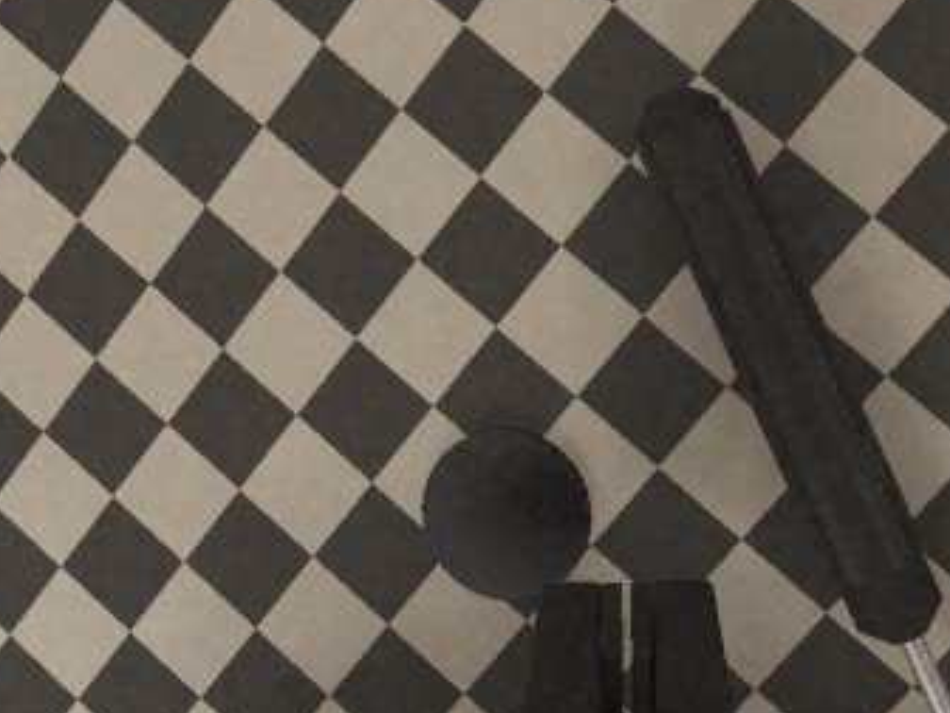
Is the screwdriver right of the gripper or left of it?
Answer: right
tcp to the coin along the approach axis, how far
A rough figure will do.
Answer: 2 cm
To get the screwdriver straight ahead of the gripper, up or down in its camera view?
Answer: up
